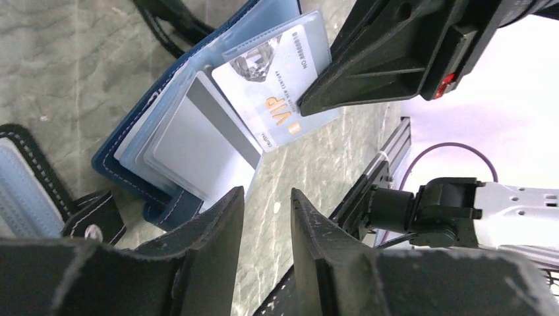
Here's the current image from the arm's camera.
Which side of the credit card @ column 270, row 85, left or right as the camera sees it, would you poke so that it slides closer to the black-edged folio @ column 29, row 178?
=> right
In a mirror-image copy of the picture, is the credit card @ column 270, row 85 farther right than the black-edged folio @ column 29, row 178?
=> no
